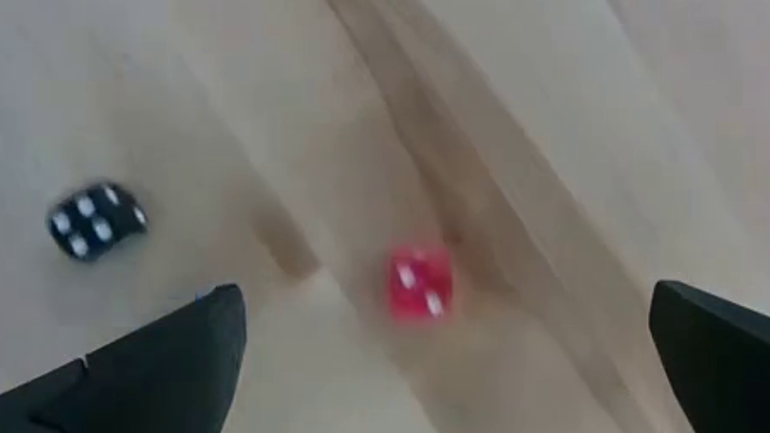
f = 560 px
### Estimate the tiny hard red die @ (418,286)'s real width, not how big it looks in the image. [centimetres] Digits only.
1.5

### depth from camera for the tiny hard red die @ (418,286)
[centimetres] Digits only.
12.8

